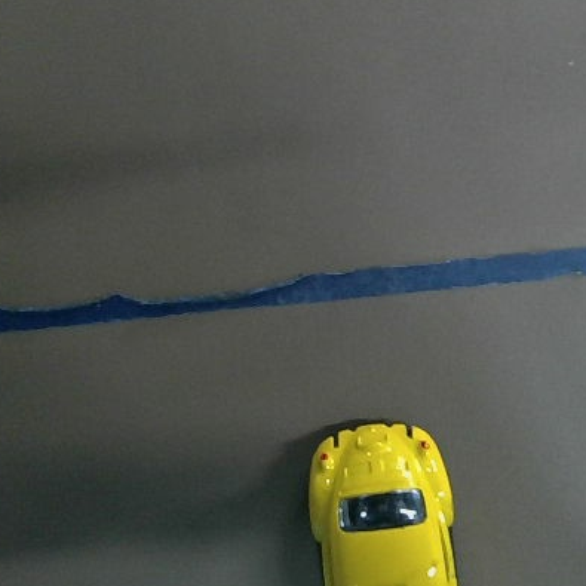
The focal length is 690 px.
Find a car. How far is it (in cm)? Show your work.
Location: (379, 487)
Opposite edges: (323, 568), (453, 553)
Apparent size = sqrt((453 - 323)^2 + (568 - 553)^2) = 131 px
Physical size: about 3.9 cm
Distance from the camera = focal length * physical size / apparent size = 690 * 3.9 / 131 = 20.5 cm
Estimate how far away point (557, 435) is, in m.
0.238
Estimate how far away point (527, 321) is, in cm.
23.4
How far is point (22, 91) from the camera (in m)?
0.226
